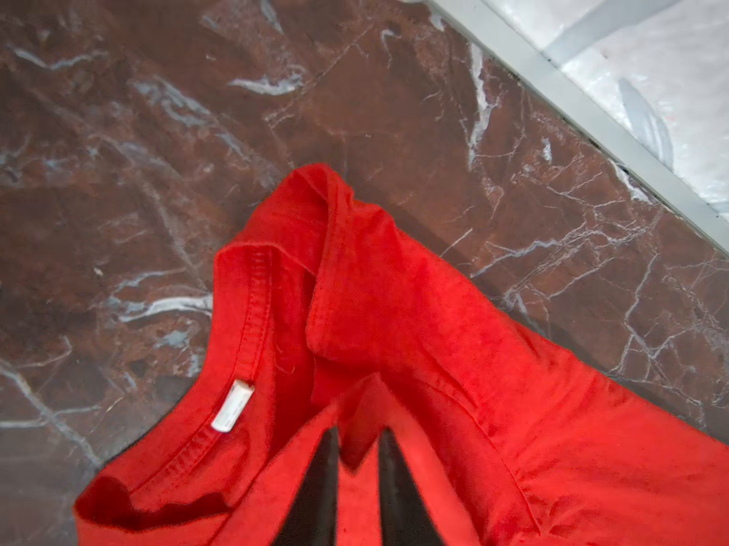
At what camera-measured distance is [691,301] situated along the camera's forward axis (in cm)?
25.3

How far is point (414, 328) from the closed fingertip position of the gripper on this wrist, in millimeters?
95

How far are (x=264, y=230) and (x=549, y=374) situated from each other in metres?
0.191

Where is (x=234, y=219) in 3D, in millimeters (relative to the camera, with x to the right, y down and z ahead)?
(-68, -26, 159)

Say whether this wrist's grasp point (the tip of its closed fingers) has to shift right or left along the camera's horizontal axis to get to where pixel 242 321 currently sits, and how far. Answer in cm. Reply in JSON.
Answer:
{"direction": "left", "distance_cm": 6.0}

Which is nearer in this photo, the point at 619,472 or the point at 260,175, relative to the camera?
the point at 260,175

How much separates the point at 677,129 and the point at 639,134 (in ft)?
0.067

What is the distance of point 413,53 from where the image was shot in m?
0.173

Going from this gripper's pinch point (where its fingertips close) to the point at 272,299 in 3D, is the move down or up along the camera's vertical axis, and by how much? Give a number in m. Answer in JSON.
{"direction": "up", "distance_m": 0.037}

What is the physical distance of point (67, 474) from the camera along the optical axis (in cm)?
15.2

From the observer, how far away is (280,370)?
0.546 ft

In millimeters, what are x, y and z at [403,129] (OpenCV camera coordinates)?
(22, -77, 177)

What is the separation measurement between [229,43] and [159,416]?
0.599ft

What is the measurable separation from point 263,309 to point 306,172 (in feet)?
0.226

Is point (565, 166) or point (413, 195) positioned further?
point (565, 166)

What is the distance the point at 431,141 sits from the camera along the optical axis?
0.182 meters

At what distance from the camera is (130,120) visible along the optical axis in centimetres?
14.3

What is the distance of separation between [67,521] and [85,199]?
0.154 meters

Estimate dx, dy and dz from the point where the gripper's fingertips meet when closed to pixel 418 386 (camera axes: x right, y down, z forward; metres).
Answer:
(0.036, 0.013, 0.092)

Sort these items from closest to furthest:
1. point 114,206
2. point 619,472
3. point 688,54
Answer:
1. point 114,206
2. point 688,54
3. point 619,472

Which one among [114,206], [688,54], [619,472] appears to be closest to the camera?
[114,206]

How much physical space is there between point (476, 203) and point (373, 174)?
6.8 cm

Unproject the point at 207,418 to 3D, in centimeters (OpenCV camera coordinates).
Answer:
(-8.4, 7.2, 16.1)

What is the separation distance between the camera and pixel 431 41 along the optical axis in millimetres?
175

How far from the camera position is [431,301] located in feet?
0.591

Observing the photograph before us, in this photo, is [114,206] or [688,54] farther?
[688,54]

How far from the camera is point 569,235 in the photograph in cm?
21.5
